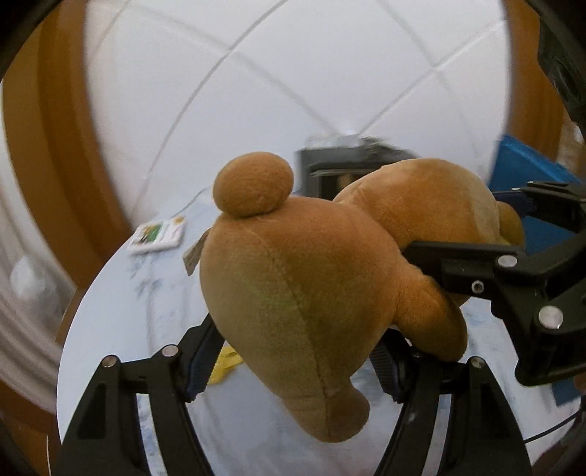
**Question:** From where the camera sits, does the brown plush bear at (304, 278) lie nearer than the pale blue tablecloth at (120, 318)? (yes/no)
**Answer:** Yes.

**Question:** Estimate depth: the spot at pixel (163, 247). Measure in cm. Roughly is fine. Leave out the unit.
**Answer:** 48

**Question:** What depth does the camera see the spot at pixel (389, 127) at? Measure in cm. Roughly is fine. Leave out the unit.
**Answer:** 54

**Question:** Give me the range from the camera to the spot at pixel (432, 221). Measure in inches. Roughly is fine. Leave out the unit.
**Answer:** 3

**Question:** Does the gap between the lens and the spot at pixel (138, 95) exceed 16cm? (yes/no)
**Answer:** Yes.

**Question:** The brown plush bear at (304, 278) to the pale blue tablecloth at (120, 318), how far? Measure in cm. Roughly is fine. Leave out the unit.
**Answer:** 48

